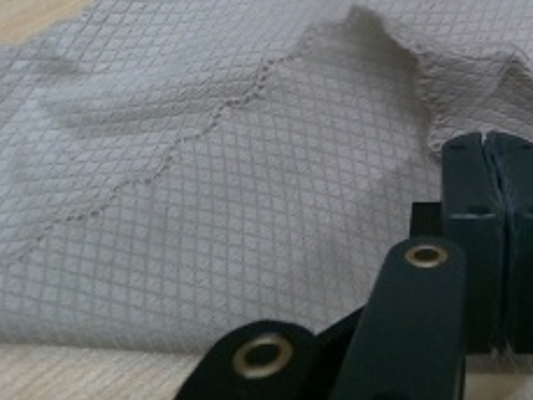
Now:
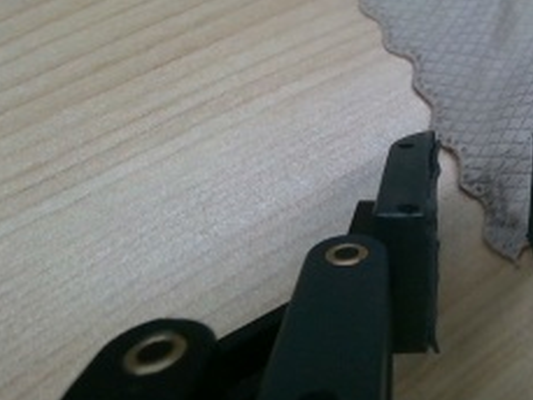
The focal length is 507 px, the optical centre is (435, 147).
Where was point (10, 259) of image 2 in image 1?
out of view
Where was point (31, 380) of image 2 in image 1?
out of view
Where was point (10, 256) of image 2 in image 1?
out of view
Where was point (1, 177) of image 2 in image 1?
out of view
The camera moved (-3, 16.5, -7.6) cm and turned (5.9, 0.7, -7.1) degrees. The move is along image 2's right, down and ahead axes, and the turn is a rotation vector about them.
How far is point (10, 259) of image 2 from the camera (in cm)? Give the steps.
Match in image 1: out of view, so can't triangulate
Depth ≈ 10.2 cm
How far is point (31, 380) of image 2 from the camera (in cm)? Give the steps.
Match in image 1: out of view, so can't triangulate
Depth ≈ 9.3 cm
